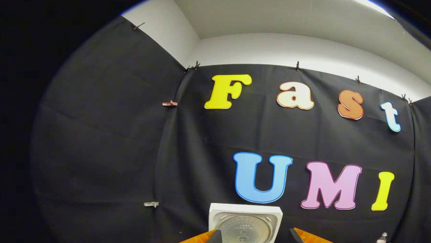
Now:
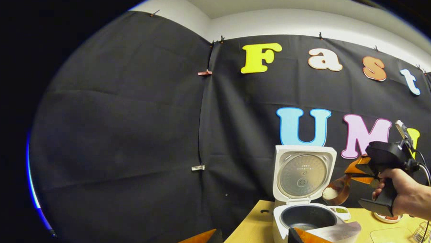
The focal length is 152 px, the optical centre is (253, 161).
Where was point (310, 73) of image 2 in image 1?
[276, 112]
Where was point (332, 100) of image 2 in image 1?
[296, 144]
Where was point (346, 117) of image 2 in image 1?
[309, 165]
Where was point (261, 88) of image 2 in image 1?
[222, 128]
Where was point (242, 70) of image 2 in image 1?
[205, 105]
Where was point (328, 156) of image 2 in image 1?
[272, 217]
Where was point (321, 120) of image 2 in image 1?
[281, 168]
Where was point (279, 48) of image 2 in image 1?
[249, 81]
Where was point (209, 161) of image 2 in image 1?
[163, 198]
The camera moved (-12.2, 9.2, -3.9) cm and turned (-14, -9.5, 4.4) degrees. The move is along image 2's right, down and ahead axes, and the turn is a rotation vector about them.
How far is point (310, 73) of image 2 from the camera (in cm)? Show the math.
In image 1: (276, 112)
Lens distortion: too large to triangulate
Estimated depth ≈ 76.2 cm
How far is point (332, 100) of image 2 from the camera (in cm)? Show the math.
In image 1: (296, 144)
Lens distortion: too large to triangulate
Estimated depth ≈ 77.2 cm
